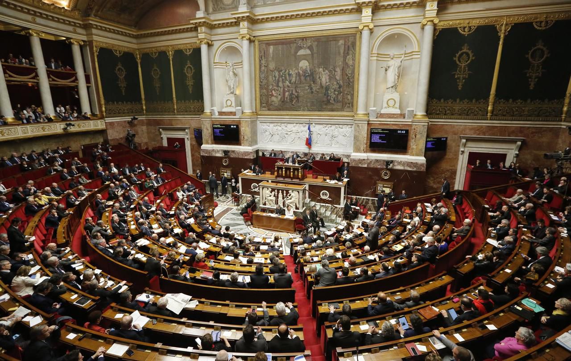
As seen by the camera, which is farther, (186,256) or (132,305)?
(186,256)

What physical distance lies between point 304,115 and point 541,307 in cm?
1515

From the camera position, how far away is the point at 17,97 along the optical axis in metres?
16.7

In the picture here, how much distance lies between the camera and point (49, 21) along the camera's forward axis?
16.3 metres

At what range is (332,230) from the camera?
38.8ft

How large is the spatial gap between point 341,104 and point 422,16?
598 cm

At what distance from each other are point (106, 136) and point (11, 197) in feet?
33.4

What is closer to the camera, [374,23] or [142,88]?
[374,23]

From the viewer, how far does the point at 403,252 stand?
8.48 metres

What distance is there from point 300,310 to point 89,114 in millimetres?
19442

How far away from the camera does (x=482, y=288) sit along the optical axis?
19.3ft

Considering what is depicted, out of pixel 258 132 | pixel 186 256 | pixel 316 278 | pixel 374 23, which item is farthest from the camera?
pixel 258 132

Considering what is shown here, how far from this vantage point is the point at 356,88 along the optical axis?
1705cm

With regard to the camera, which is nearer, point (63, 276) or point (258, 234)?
point (63, 276)

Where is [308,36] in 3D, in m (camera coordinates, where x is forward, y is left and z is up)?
(17.41, -1.34, 8.55)

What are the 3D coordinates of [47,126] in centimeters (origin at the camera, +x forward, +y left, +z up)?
(1606, 1303, 295)

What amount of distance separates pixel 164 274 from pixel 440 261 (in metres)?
6.94

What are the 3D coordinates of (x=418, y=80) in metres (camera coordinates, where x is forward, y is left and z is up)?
(15.91, -7.21, 5.42)

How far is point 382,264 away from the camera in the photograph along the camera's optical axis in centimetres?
690

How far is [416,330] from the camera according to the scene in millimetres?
4855

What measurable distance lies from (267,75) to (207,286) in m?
15.2

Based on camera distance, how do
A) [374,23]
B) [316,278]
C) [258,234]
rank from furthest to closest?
[374,23]
[258,234]
[316,278]

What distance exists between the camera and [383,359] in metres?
4.41
